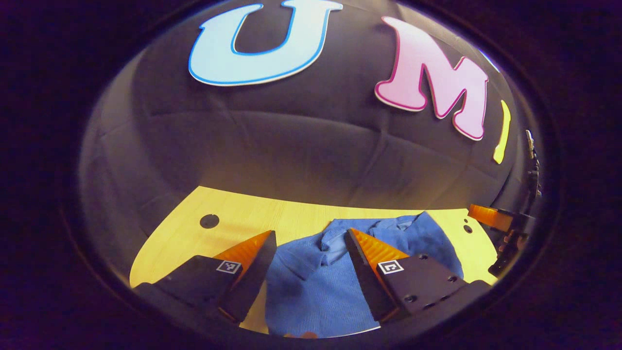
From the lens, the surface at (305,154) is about 33.2cm away.
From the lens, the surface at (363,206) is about 45.5cm away.
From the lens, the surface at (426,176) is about 34.5cm away.
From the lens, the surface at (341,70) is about 20.7cm away.
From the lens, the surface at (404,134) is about 28.6cm away.
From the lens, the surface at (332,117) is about 27.2cm away.
